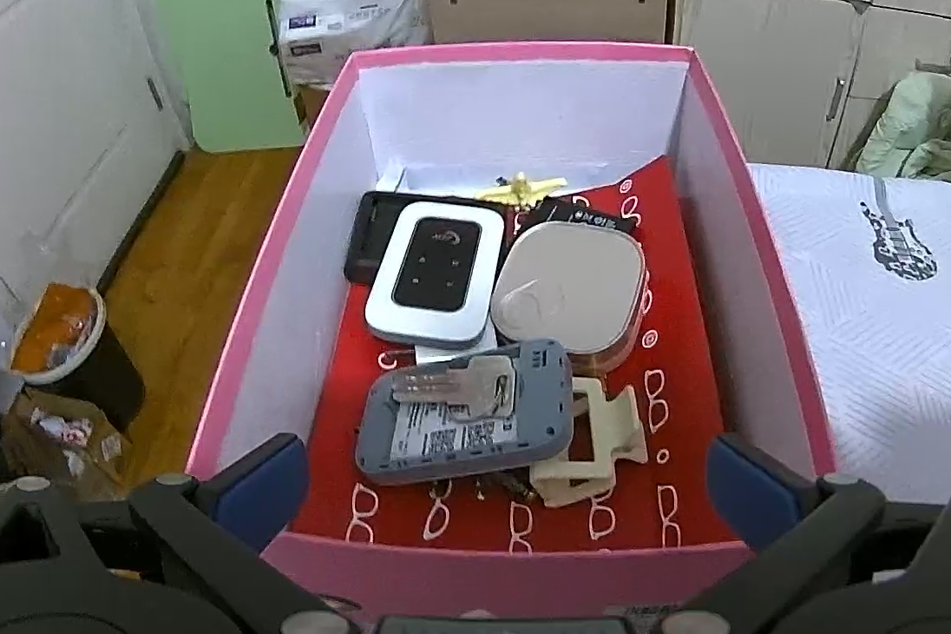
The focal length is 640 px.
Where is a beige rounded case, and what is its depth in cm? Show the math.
Pixel: (568, 288)
Opposite edges: (502, 269), (641, 316)
Apparent size = √((641 − 502)² + (316 − 269)²) = 147 px
True size ≈ 7.6 cm
Distance from the camera = focal length × true size ÷ apparent size = 640 × 7.6 ÷ 147 = 33.1 cm
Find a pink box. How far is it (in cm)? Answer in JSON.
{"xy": [768, 267], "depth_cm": 24.1}
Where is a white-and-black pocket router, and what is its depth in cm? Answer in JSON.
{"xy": [435, 274], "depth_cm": 32.6}
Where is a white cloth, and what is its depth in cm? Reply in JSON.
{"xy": [941, 345], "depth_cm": 33.2}
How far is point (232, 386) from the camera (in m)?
0.213
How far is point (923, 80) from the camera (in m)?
1.026
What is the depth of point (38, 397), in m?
0.964
